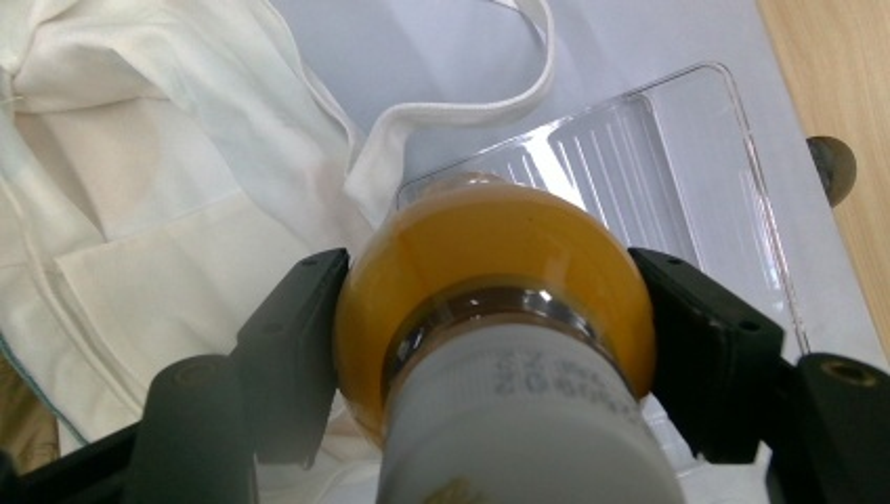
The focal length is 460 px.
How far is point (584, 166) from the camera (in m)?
0.28
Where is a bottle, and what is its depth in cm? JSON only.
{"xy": [496, 339], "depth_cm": 6.4}
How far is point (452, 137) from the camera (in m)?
0.28
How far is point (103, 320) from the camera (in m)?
0.26
